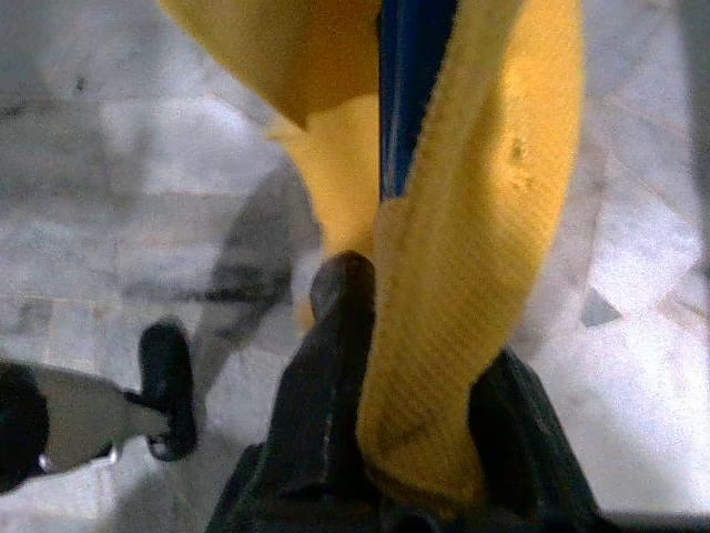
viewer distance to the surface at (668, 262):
24 in
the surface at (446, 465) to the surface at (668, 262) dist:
28 in
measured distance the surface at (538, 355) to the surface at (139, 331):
23 in
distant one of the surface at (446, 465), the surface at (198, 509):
the surface at (198, 509)
